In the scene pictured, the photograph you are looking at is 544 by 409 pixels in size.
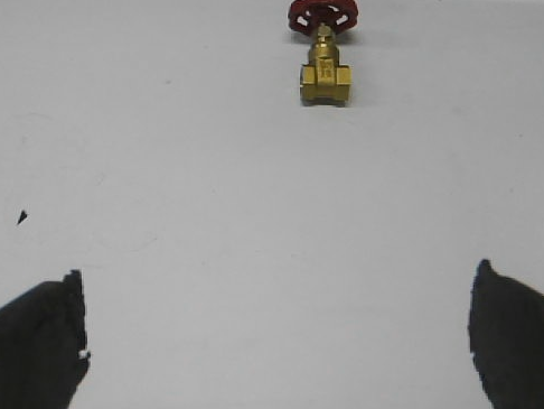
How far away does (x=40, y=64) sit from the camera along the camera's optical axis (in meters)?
0.404

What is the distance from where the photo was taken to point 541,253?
1.155 feet

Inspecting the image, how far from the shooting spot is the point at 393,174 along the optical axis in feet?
1.227

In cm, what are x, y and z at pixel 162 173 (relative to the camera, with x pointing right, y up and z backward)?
(-7.3, 2.1, -36.9)

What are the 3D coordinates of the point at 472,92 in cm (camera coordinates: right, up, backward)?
(14.9, 8.3, -40.5)

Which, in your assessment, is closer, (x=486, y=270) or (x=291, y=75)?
(x=486, y=270)

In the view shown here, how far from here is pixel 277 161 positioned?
376mm

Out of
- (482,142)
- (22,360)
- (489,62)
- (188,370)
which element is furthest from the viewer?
(489,62)

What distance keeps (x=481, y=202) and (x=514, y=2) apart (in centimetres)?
19.0

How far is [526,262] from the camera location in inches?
13.74

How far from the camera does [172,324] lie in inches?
12.84

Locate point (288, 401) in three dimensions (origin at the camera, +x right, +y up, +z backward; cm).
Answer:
(0.9, -10.9, -31.0)

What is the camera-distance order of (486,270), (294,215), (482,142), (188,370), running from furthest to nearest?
(482,142) → (294,215) → (188,370) → (486,270)

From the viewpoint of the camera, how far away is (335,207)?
36.2cm

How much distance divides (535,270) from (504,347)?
285 mm

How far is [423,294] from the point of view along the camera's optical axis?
338 millimetres

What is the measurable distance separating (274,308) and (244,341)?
0.026 meters

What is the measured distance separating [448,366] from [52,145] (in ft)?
0.950

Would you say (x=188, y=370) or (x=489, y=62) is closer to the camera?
(x=188, y=370)

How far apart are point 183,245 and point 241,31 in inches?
7.12

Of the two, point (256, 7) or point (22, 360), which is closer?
point (22, 360)

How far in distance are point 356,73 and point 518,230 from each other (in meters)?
0.159

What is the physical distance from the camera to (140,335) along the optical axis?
32.3 cm
